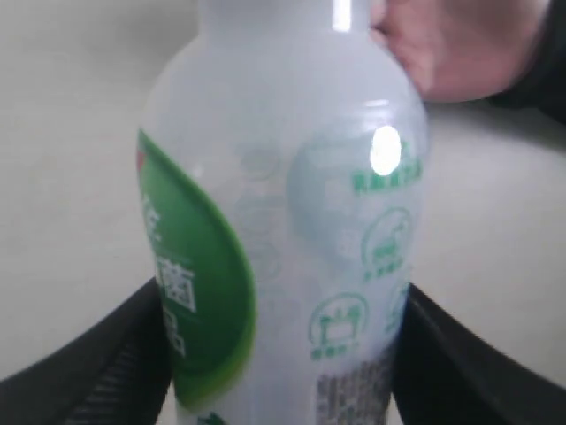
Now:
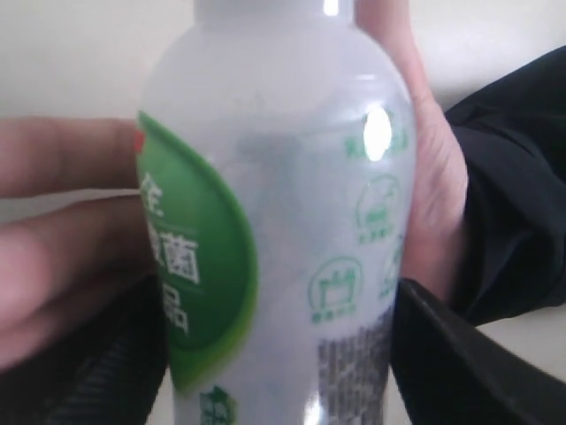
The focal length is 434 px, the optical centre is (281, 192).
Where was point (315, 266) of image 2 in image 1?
moved
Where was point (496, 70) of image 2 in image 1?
out of view
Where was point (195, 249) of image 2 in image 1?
moved
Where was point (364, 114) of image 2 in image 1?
moved
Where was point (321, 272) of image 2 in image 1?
moved
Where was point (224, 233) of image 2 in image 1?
moved
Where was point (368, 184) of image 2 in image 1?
moved
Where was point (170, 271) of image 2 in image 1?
moved
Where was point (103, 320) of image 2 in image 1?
on the gripper
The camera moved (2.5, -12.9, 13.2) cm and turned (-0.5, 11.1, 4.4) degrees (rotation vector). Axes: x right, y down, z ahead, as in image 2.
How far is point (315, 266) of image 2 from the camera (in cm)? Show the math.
Match in image 1: it moved, so can't triangulate
Estimated depth ≈ 8.0 cm
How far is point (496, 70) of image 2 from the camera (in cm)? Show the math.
Match in image 1: out of view, so can't triangulate
Estimated depth ≈ 29.7 cm
